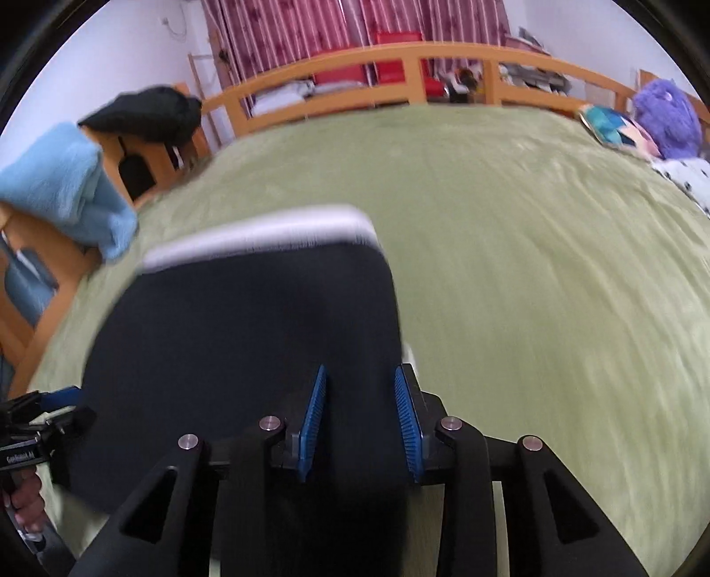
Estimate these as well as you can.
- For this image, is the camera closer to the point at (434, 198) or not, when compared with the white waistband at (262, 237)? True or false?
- False
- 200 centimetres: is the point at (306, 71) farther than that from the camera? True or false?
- False
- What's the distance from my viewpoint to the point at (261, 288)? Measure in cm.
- ~17.5 centimetres
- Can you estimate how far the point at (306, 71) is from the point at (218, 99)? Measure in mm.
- ~354 millimetres
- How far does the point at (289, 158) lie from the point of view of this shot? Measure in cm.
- ~56.9 centimetres
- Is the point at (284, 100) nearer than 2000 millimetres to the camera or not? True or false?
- True
